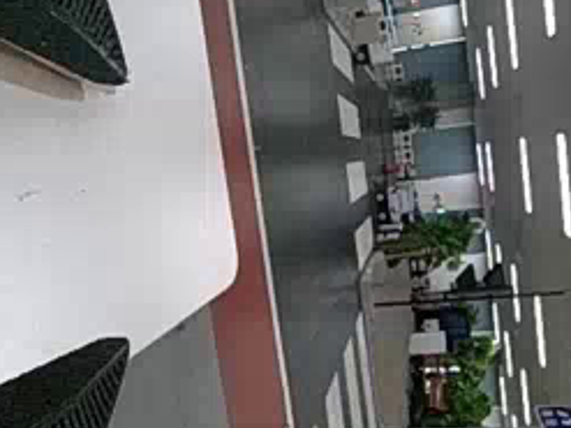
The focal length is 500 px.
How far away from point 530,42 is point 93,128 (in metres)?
7.909

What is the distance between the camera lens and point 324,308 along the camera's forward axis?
4705 mm

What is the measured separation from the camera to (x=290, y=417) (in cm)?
336.7

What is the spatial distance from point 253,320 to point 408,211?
7215 millimetres

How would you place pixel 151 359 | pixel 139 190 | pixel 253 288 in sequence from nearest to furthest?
pixel 139 190 → pixel 151 359 → pixel 253 288

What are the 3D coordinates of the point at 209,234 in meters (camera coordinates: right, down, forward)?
(-0.084, 0.023, 0.572)

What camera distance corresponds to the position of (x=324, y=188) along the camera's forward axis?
5342 millimetres

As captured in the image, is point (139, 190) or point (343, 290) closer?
point (139, 190)

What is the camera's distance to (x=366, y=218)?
808.6 cm

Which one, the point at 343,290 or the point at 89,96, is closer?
the point at 89,96

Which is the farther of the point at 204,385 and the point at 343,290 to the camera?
the point at 343,290

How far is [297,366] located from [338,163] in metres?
3.140

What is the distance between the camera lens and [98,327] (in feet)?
1.217

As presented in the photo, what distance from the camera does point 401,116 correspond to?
11052 millimetres

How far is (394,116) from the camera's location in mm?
11131

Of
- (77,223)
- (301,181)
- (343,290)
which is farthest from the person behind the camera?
(343,290)

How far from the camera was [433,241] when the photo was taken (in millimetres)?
8890

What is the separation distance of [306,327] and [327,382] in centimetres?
74.8

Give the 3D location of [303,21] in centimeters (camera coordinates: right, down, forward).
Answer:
(20.1, -200.2, 520.8)

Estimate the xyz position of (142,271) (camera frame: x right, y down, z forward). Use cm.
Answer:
(-12.0, 4.9, 43.5)

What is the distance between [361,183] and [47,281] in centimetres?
771.0

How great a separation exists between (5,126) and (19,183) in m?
0.035

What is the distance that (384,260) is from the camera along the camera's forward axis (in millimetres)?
8706
